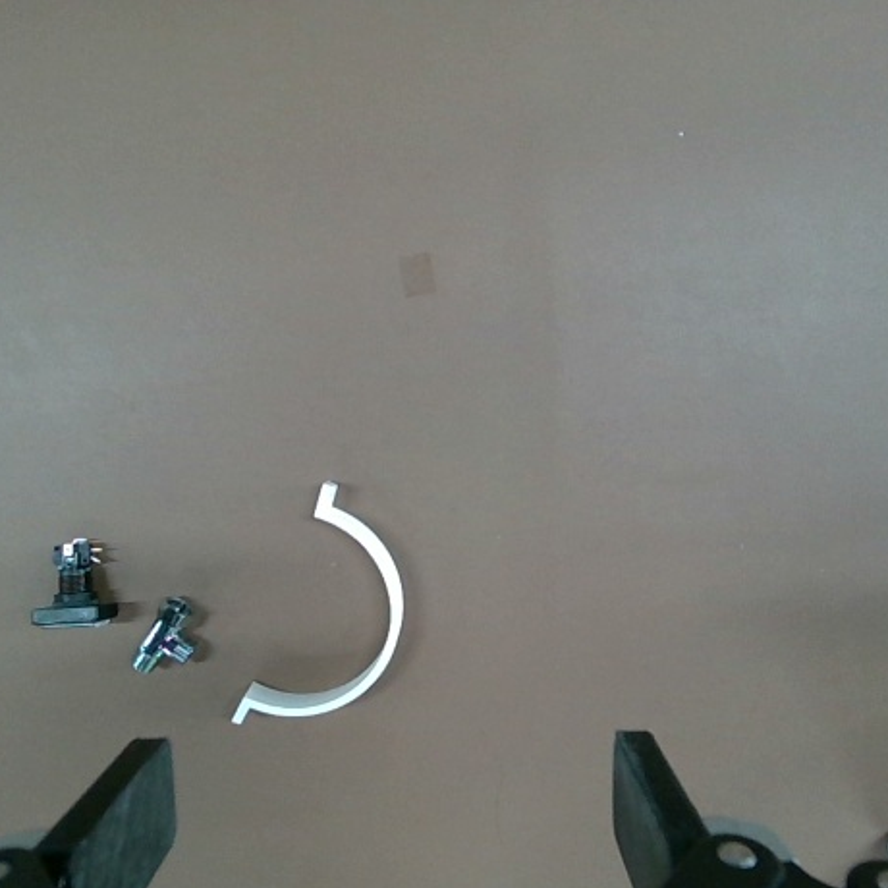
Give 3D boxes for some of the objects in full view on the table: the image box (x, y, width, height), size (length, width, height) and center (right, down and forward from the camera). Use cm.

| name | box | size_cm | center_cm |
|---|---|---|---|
| silver metal fitting | [133, 597, 62, 77] | [6.1, 3.6, 1.7] | [-20.5, 14.8, 56.1] |

